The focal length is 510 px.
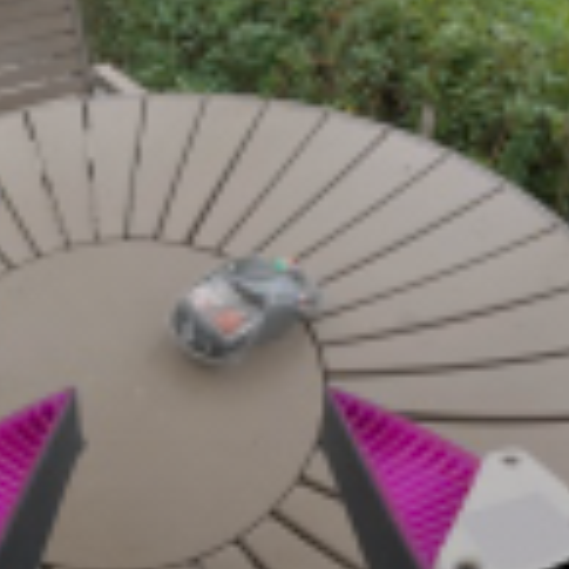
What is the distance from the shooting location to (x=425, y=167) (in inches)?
20.05

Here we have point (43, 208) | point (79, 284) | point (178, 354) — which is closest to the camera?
point (178, 354)

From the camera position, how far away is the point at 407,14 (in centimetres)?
176.6

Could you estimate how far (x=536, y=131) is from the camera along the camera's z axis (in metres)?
1.381

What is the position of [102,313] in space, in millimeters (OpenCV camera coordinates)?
(-120, 22, 330)

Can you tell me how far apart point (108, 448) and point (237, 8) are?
242.9cm

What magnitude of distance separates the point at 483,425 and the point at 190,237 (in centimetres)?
25.9

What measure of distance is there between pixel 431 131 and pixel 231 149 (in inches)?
55.65

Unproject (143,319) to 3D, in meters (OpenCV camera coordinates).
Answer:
(-0.091, 0.025, 0.330)

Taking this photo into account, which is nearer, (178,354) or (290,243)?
(178,354)

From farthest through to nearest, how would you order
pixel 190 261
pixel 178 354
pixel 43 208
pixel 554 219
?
pixel 554 219 > pixel 43 208 > pixel 190 261 > pixel 178 354

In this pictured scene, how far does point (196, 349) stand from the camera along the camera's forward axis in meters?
0.305

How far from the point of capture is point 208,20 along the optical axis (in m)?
2.215

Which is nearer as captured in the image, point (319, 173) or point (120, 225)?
point (120, 225)

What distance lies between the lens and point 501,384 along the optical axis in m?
0.313

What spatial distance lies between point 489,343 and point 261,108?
0.388 metres

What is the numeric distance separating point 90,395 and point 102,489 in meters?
0.062

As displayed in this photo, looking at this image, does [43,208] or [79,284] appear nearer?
[79,284]

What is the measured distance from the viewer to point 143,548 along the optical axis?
221 mm

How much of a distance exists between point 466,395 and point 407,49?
5.697ft

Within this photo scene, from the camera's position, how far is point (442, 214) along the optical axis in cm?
45.0

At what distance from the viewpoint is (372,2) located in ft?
5.753

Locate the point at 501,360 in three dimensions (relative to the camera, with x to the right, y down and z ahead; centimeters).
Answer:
(15.1, 5.7, 33.1)
